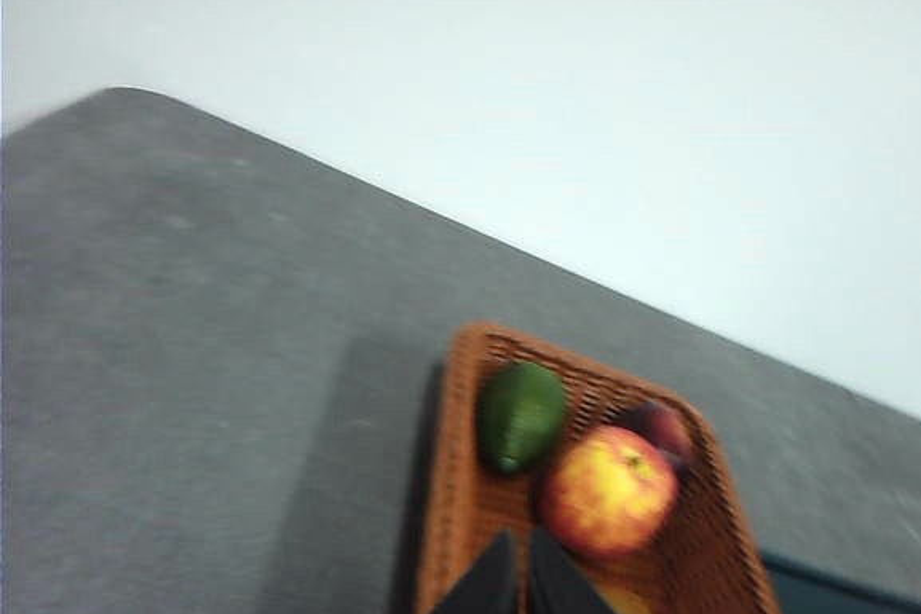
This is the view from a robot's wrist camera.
Q: Nudging the brown wicker basket @ (699,579) so it sits further from the image's vertical centre line means moving it which way, right or left?
A: Right.
Q: From the camera's perspective, if the gripper moves sideways to knock the red-yellow apple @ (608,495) aside, is the gripper side farthest from the red-yellow apple its left or right?
A: Left.
Q: Where would the red-yellow apple land, top or bottom, once the image is given a quarter-turn counterclockwise?
A: Top.
